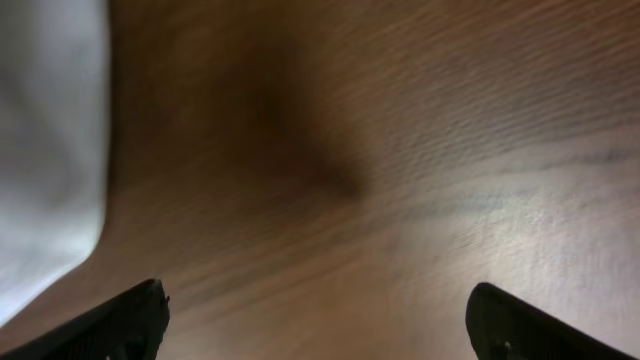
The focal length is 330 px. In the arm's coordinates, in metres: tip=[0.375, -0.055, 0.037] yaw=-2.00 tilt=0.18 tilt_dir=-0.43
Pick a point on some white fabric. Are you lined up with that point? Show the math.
White fabric: at (54, 50)
Where the gripper would land: (317, 233)
Offset right in the picture ≈ -0.098 m
Offset up in the picture ≈ 0.073 m
Picture right, in the arm's axes = (cos(yaw), sin(yaw)) = (cos(-2.00), sin(-2.00)) = (-0.416, -0.909)
Picture up, in the arm's axes = (-sin(yaw), cos(yaw)) = (0.909, -0.416)
Move = offset right * picture right + offset up * picture up = -0.098 * (-0.416, -0.909) + 0.073 * (0.909, -0.416) = (0.107, 0.059) m
Target = tip + move = (0.375, -0.055) + (0.107, 0.059) = (0.482, 0.004) m
Distance to move = sqrt(0.107^2 + 0.059^2) = 0.122 m
Lined up (within 0.02 m)? 0.122 >= 0.02, so no
